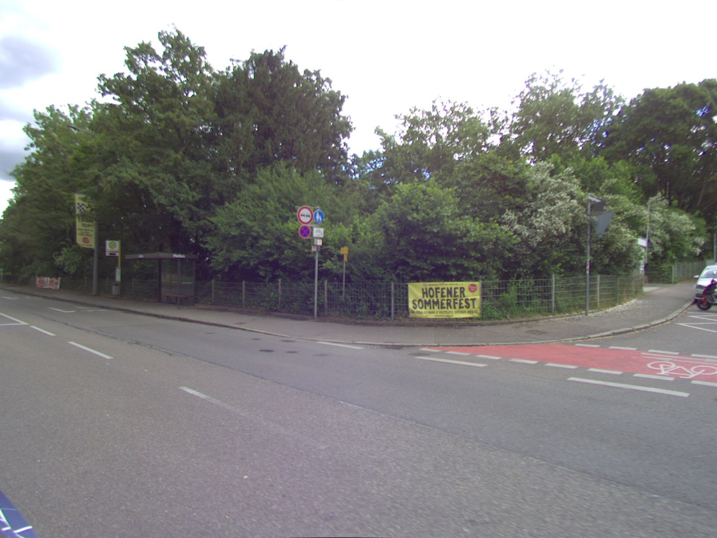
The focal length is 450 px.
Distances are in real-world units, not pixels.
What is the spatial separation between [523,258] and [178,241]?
16318 millimetres

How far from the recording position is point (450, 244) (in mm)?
13581

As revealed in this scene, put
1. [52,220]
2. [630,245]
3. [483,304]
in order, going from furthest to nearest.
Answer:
[52,220] > [630,245] > [483,304]

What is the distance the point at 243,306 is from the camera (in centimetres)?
1786

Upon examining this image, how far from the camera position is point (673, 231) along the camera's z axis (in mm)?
28302

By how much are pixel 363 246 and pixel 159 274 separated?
1416 centimetres

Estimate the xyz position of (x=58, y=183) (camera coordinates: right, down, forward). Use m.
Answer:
(-23.59, -6.53, 34.24)

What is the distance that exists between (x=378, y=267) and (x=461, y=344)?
4.20 m

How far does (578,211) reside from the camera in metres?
13.8

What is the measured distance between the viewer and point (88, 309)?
21.5 meters

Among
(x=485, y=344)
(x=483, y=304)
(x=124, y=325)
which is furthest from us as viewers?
(x=124, y=325)

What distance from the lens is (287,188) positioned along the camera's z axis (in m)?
19.0

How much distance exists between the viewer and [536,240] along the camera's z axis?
13113mm

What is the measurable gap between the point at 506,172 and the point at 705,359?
294 inches

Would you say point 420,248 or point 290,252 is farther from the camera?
point 290,252

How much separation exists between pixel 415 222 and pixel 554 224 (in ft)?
13.6

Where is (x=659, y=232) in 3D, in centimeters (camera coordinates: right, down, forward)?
(1783, -207, 2728)

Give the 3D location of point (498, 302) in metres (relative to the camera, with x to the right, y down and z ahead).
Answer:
(4.47, 1.03, 14.44)

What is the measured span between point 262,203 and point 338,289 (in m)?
6.25

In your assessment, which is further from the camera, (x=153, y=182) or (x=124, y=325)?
(x=153, y=182)

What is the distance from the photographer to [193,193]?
19893mm

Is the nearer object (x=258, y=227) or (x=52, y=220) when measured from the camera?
(x=258, y=227)

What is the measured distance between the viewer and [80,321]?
49.6 feet
